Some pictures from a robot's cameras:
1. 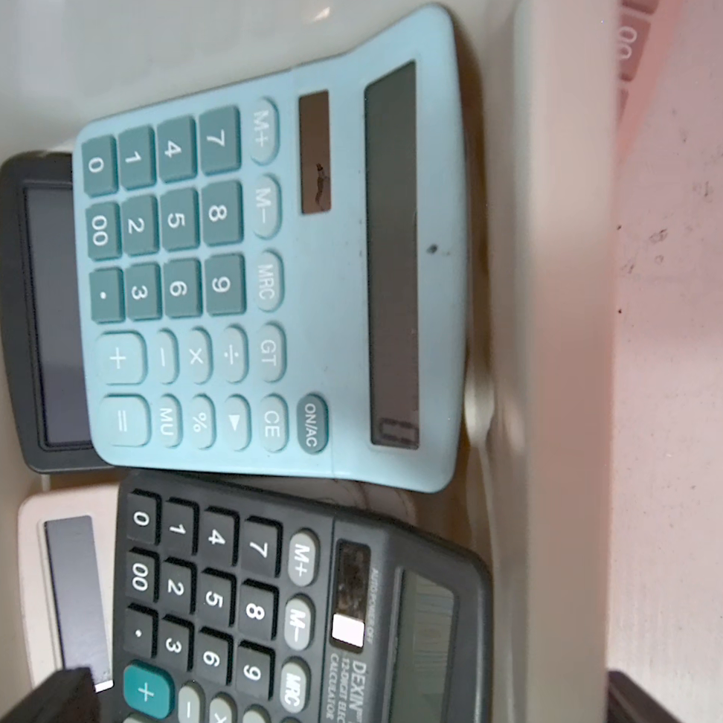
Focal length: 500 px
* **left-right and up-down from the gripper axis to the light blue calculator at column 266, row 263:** 2.6cm to the left / 5.8cm up
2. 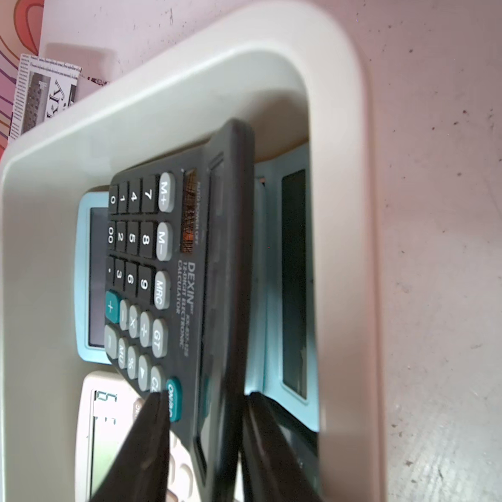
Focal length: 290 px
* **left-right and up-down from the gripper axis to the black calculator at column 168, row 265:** 1.8cm to the left / 2.8cm up
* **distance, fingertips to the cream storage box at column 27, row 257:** 15.6cm
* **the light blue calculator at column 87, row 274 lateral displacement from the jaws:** 8.7cm to the left
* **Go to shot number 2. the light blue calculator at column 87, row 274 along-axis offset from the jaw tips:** 10.9cm
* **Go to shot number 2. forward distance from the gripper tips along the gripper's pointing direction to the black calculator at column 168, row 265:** 4.0cm
